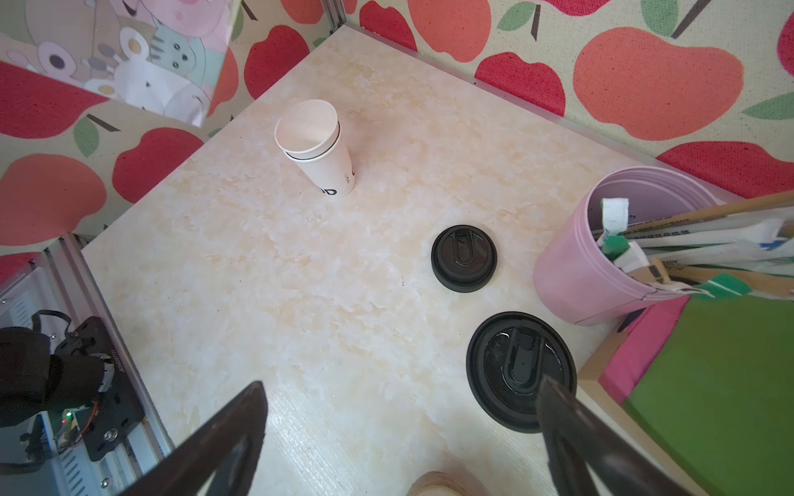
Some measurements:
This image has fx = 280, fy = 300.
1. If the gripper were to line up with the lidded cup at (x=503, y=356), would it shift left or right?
Right.
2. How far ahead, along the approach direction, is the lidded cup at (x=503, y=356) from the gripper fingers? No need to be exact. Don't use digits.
Four inches.
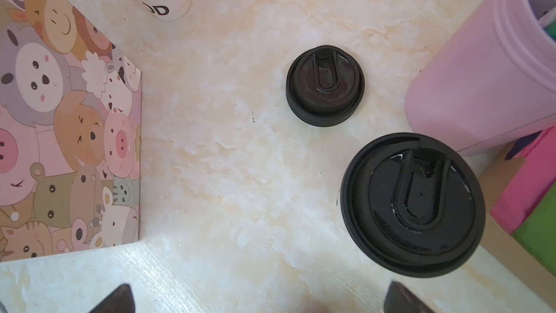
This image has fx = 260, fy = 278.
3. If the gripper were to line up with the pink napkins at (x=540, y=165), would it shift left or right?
Right.
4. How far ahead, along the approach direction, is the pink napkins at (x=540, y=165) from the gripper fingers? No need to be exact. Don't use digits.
Six inches.
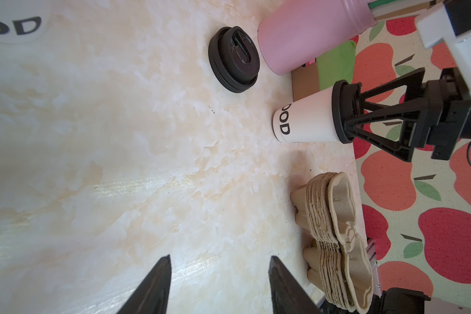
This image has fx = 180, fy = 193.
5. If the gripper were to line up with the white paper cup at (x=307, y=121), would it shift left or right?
Right.
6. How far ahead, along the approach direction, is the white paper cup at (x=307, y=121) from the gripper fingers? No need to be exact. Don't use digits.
Eight inches.
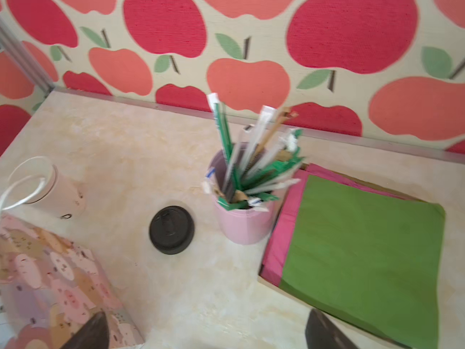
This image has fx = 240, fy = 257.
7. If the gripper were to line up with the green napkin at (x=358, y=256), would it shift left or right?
Right.
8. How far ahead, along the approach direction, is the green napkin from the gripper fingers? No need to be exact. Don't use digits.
Nine inches.
